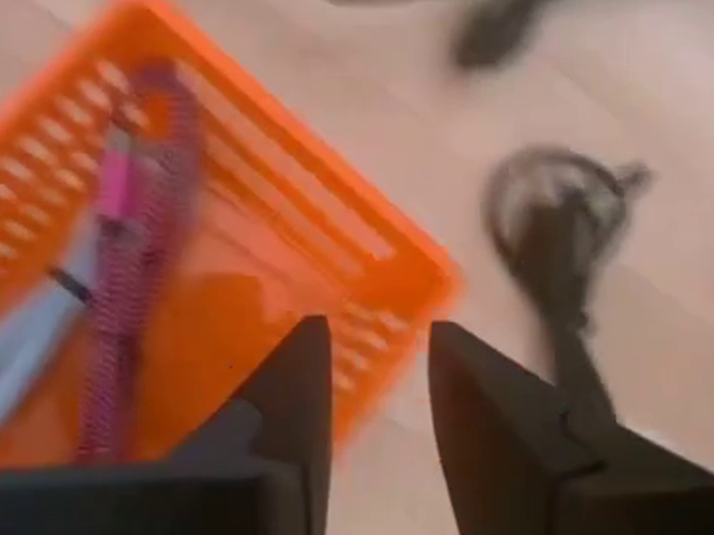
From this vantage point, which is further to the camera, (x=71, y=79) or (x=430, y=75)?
(x=430, y=75)

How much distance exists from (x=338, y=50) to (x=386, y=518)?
16.4 cm

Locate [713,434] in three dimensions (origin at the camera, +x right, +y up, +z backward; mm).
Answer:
(134, -63, -243)

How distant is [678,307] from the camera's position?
24.5 cm

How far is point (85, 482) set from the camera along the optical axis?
0.035 metres

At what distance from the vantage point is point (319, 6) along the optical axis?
0.224 m

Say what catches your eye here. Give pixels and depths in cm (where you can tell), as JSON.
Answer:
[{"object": "orange basket", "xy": [96, 313], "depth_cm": 17.4}, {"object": "black coiled cable", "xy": [559, 217]}]

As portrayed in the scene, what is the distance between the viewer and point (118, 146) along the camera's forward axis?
170 millimetres

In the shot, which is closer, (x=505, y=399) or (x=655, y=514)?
(x=655, y=514)

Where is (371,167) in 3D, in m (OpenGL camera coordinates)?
(0.005, 0.036, -0.222)

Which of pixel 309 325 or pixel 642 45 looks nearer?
pixel 309 325

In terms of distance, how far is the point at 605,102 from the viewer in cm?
24.5

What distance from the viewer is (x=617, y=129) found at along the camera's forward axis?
0.805ft

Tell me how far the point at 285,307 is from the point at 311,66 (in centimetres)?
8.7

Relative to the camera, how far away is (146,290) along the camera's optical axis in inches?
7.07

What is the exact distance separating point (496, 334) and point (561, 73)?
104 millimetres

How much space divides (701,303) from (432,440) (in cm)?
11.9

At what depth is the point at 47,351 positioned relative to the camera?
0.180 meters
